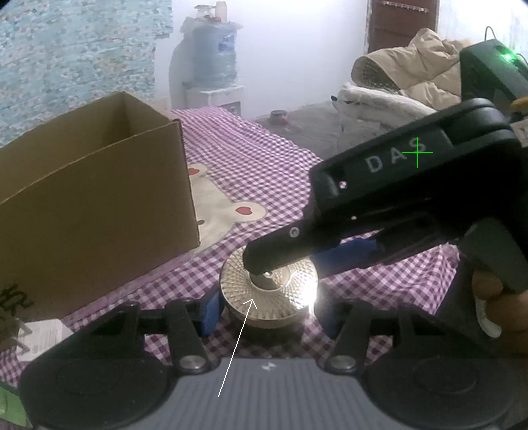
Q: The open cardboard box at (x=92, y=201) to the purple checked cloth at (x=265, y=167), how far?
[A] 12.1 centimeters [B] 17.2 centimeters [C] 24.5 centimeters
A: C
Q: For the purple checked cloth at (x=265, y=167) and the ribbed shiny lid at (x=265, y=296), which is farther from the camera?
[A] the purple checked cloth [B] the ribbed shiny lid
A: A
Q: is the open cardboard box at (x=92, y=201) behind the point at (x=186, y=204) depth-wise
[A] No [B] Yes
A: A
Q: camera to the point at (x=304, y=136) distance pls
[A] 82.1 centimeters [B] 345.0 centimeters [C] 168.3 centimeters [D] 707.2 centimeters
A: C
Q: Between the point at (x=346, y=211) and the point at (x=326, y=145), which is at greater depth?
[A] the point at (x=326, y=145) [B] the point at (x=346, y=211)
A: A
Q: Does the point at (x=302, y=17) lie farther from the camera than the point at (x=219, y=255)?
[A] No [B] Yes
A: B
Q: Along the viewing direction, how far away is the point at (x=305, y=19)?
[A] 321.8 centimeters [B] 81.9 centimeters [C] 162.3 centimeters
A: C
